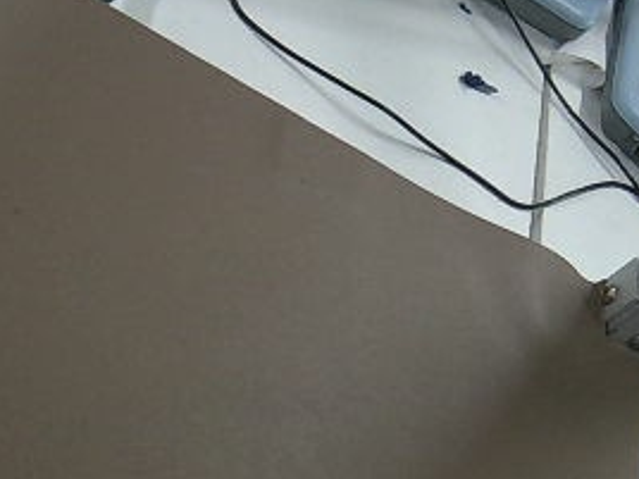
- Which is closer to the camera if you compare the point at (194, 98) and the point at (325, 453)?
Options: the point at (194, 98) | the point at (325, 453)
- the point at (325, 453)
- I'm trying to figure out how much farther back the point at (633, 144) is than the point at (408, 275). Any idea?
Options: 343 millimeters | 233 millimeters
- 343 millimeters
- Let me know the depth of the point at (485, 58).
Options: 780 millimeters | 1204 millimeters | 1858 millimeters
- 780 millimeters
- Say which is more distant from the camera: the point at (509, 225) or the point at (523, 265).
Options: the point at (509, 225) | the point at (523, 265)
- the point at (509, 225)
